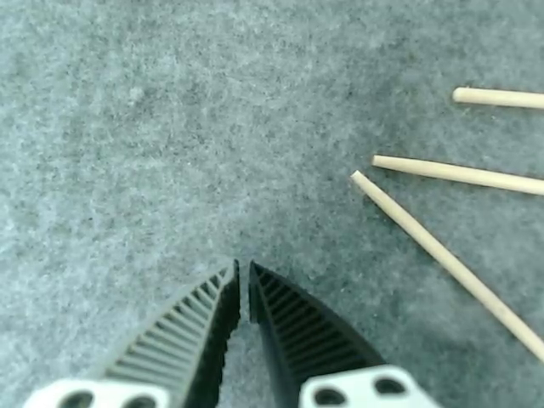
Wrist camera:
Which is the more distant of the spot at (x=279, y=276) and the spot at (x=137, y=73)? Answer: The spot at (x=137, y=73) is more distant.
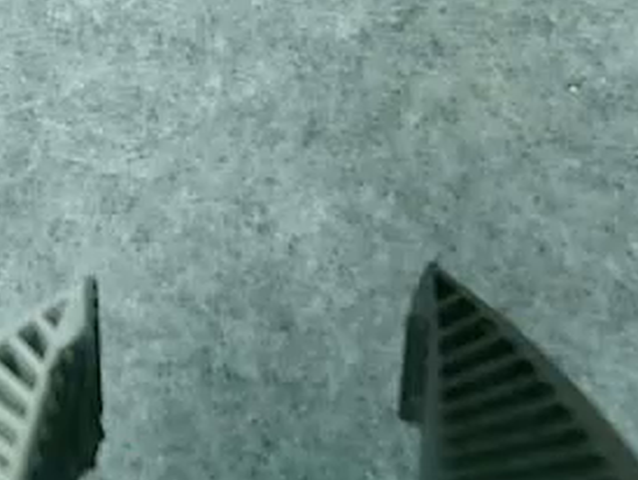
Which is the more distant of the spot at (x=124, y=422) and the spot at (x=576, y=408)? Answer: The spot at (x=124, y=422) is more distant.
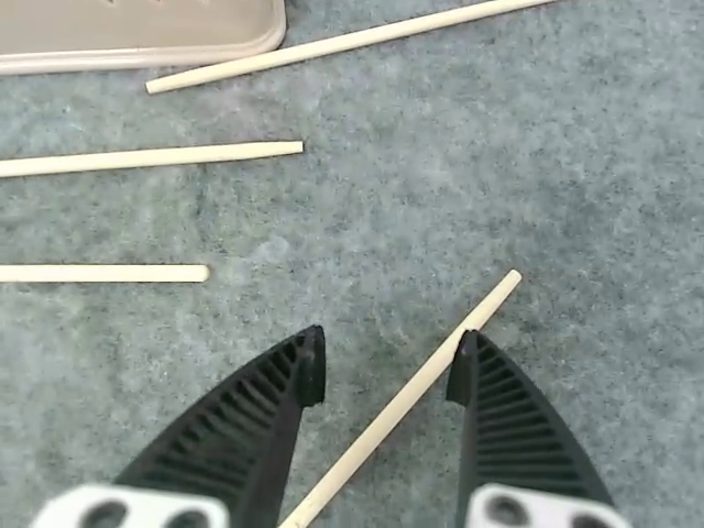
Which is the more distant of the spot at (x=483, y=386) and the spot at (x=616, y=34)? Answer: The spot at (x=616, y=34) is more distant.
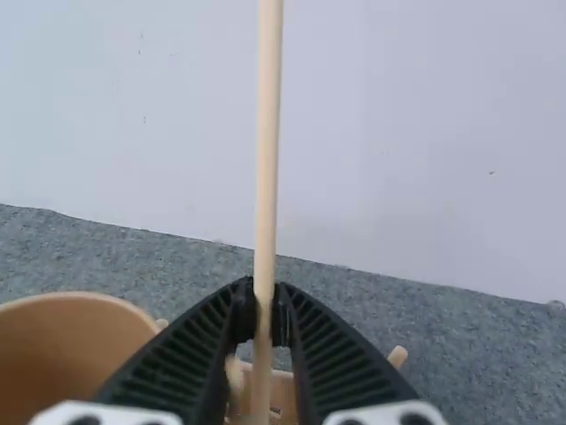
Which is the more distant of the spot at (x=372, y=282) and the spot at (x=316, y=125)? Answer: The spot at (x=372, y=282) is more distant.
